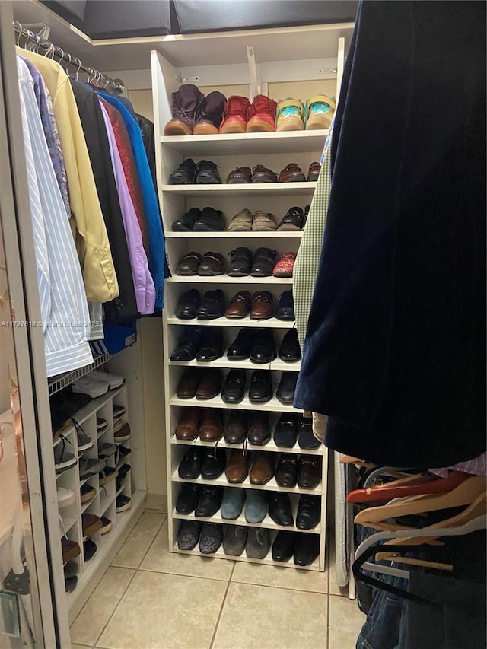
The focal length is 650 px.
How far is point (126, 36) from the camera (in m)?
2.58
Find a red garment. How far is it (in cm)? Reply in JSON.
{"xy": [128, 170], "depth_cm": 246.3}
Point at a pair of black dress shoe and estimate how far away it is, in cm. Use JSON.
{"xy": [200, 221], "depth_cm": 274.3}
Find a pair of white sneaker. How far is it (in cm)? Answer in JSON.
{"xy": [97, 383], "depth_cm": 291.5}
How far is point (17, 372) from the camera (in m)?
1.54
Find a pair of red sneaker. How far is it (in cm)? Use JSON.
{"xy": [249, 115], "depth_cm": 266.5}
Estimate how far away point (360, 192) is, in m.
1.37
